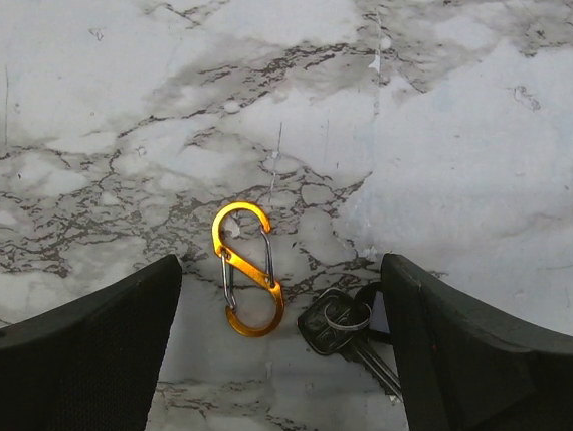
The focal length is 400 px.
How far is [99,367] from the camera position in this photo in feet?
0.289

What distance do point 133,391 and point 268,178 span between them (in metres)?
0.086

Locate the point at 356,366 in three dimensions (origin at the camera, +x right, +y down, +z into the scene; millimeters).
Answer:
(27, 58, 150)

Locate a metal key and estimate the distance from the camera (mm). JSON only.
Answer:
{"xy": [340, 322], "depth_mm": 151}

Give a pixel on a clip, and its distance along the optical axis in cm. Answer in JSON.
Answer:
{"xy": [246, 269], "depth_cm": 15.2}

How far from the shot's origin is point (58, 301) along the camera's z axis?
0.156 metres

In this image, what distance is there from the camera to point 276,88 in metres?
0.156

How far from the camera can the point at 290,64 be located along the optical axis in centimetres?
15.7

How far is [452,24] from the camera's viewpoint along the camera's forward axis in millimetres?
155

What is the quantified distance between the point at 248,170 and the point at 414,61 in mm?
79

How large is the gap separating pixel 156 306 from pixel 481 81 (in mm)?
147

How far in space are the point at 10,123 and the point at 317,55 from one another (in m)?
0.125

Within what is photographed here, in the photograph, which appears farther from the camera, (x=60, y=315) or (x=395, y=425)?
(x=395, y=425)

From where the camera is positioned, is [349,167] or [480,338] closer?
[480,338]

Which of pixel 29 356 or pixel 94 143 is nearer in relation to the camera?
pixel 29 356

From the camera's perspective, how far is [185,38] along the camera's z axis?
0.159 meters

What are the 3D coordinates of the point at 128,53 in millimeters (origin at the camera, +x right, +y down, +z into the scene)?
(-63, -65, 159)

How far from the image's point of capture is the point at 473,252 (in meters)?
0.151

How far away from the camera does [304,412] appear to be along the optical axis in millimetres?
151
